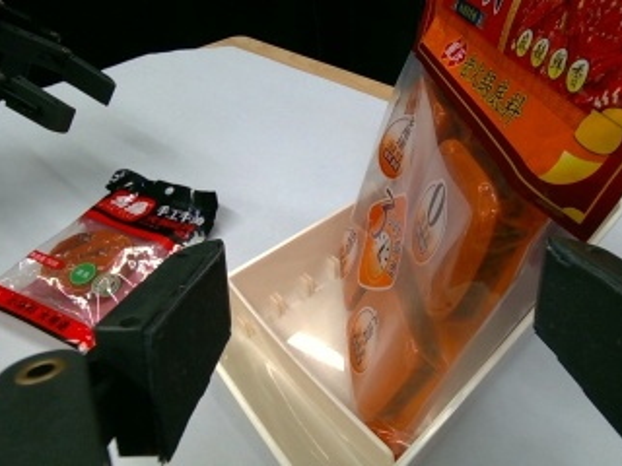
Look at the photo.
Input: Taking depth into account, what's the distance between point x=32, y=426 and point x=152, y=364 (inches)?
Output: 0.6
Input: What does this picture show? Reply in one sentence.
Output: A large red and orange food package stands in a pale plastic bin on a white table, with a smaller food package lying beside it and dark gripper parts around the edges.
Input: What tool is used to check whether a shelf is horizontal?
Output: A spirit level
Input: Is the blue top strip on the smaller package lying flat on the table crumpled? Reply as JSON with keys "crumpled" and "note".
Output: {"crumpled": true, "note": "The top strip is black, not blue."}
